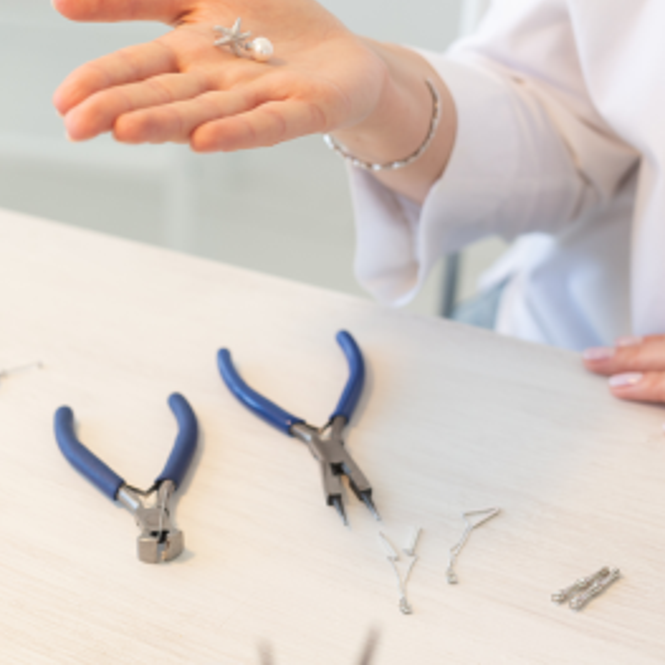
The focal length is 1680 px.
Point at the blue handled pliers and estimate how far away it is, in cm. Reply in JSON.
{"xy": [317, 436], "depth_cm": 83.1}
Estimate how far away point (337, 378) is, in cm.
88.5
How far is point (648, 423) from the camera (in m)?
0.85
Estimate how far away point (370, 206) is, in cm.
101.3
